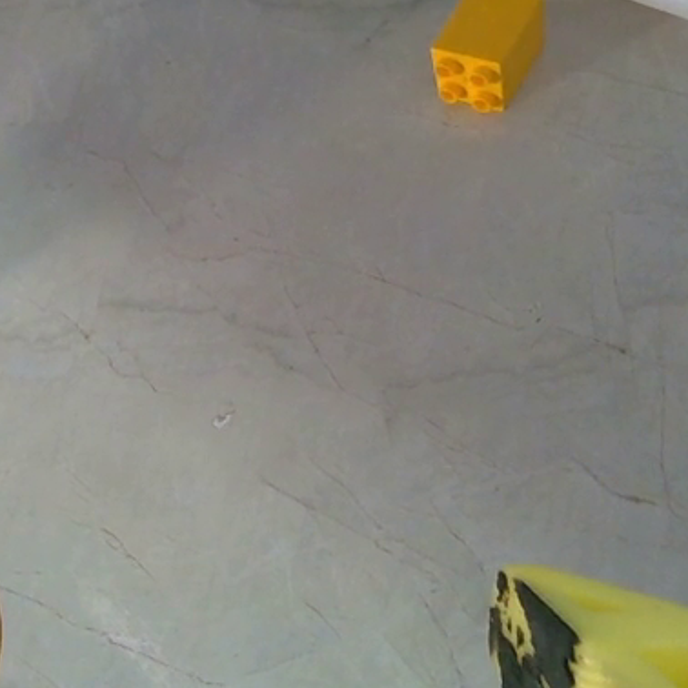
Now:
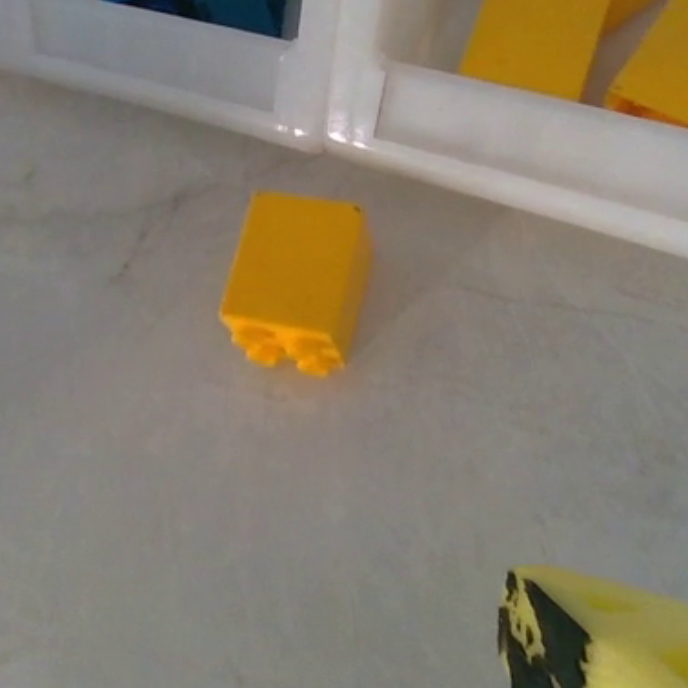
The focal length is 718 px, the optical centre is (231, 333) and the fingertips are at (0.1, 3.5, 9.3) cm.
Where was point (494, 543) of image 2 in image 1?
[574, 222]
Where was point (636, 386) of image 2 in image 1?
out of view
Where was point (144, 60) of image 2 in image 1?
out of view
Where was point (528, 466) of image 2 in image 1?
[613, 181]
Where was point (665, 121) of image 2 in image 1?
out of view
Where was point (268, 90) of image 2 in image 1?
out of view
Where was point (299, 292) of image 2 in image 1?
[486, 39]
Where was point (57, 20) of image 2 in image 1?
out of view
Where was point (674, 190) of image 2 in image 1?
out of view
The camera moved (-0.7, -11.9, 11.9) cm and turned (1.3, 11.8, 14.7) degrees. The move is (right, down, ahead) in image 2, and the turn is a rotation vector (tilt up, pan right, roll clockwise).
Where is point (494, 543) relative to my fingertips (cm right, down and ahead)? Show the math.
Match in image 1: (574, 222)
Lens distortion: small
Without the rotation = (574, 222) rotated by (-1.3, -11.8, -14.7) degrees = (373, 186)
Disparity in y = 186 - 543 = -357 px
Pixels from centre = 186 - 333 = -147 px
Depth = (focal length * move down - pixels from centre * move ahead) / disparity = (718 * (-11.9) - (-147) * 11.9) / (-357) = (-8544.2 - (-1749.3)) / (-357) = -6794.9 / (-357) = 19.0 cm
Right of the camera = (x - centre x) * depth / focal length = (494 - 231) * 19.0 / 718 = 7.0 cm
Down from the camera = (y - centre y) * depth / focal length = (543 - 333) * 19.0 / 718 = 5.6 cm
Offset = (right, down, depth) - fingertips = (7.0, 5.6, 19.0) - (0.1, 3.5, 9.3) = (6.9, 2.1, 9.7) cm
Between the fingers? no
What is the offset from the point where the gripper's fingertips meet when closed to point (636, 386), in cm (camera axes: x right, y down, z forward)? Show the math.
Match in image 1: out of view, so can't triangulate
Depth by eye: about 19.1 cm
Right of the camera = (x - centre x) * depth / focal length = (636 - 231) * 19.1 / 718 = 10.8 cm
Down from the camera = (y - centre y) * depth / focal length = (386 - 333) * 19.1 / 718 = 1.4 cm
Offset = (right, down, depth) - fingertips = (10.8, 1.4, 19.1) - (0.1, 3.5, 9.3) = (10.7, -2.1, 9.8) cm
Between the fingers? no
